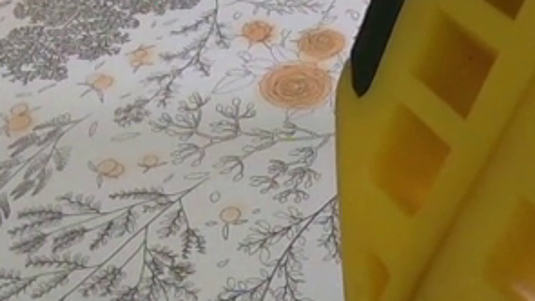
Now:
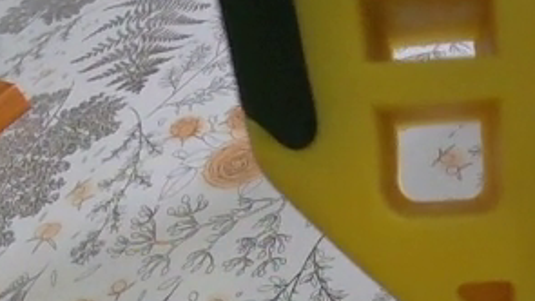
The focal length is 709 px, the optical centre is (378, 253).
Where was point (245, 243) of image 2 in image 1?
[277, 166]
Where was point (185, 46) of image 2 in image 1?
out of view
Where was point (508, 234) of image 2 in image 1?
moved
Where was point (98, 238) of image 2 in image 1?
[145, 107]
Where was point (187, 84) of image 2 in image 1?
out of view
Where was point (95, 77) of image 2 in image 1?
out of view
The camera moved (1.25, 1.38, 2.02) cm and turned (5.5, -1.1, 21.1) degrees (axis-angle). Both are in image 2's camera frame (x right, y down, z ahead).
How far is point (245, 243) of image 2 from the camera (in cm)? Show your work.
In image 1: (277, 166)
Lens distortion: small
With the camera's turn undone = (277, 166) rotated by (-5.5, 1.1, -21.1) degrees = (279, 272)
Parallax in x = 279 − 245 = 34 px
Pixels from centre = 279 − 378 = -99 px
Depth = (focal length × move right − pixels from centre × move ahead) / parallax = (709 × 1.25 − (-99) × 2.02) / 34 = (886.25 − (-199.98)) / 34 = 1086.23 / 34 = 31.9 cm
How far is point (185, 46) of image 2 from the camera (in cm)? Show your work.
In image 1: out of view, so can't triangulate
Depth by eye ≈ 47.1 cm
